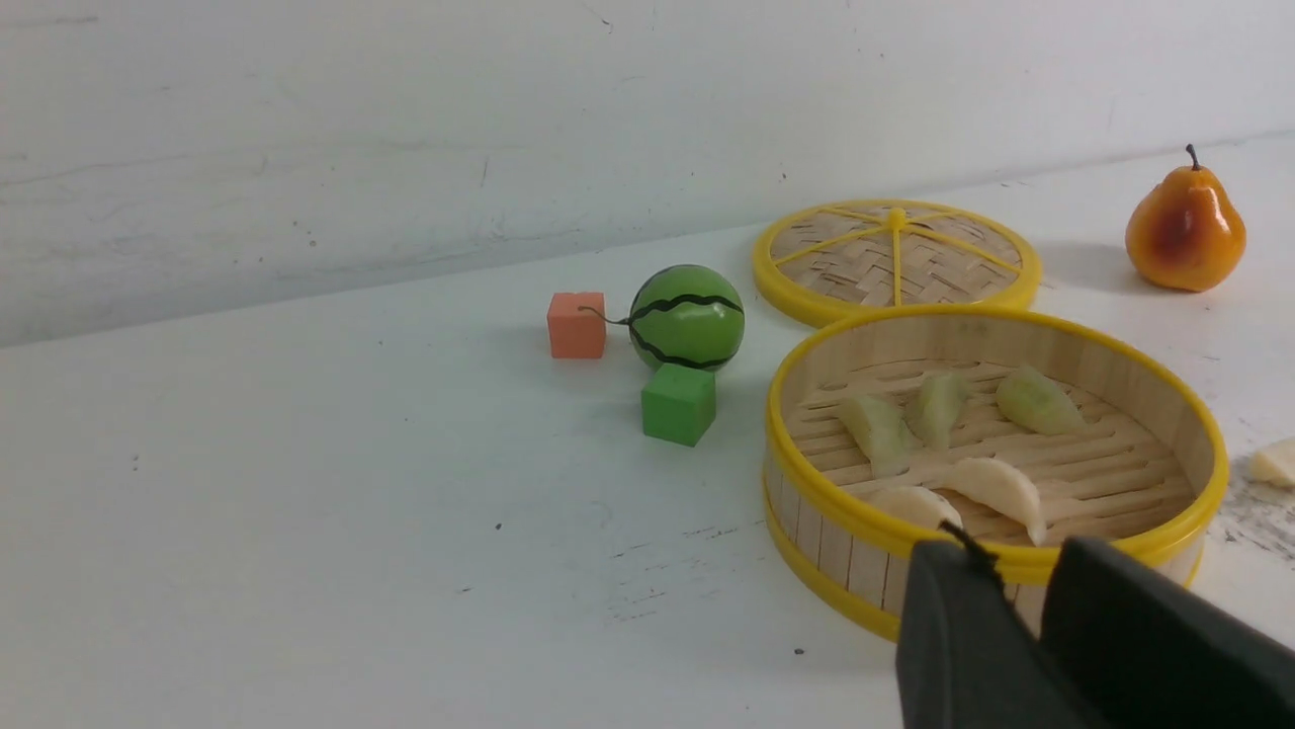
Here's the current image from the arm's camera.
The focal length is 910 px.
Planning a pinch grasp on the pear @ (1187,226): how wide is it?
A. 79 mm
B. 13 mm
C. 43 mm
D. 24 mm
A
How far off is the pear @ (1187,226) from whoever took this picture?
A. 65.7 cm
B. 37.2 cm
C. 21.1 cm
A
